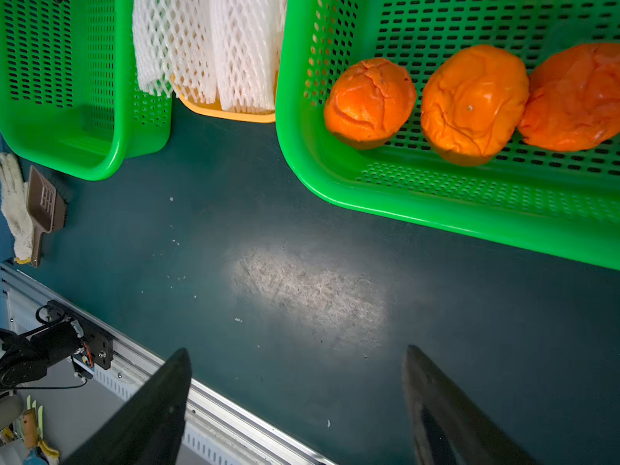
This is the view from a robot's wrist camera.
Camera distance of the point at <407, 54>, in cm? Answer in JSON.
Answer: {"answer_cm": 23.9}
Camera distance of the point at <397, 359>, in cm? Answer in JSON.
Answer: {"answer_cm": 30.0}
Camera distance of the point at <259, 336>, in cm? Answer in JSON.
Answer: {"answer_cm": 35.8}
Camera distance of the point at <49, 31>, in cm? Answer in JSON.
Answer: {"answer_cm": 33.9}
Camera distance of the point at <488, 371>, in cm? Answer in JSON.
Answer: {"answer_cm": 27.2}
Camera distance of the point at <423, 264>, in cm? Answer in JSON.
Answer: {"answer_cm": 27.3}
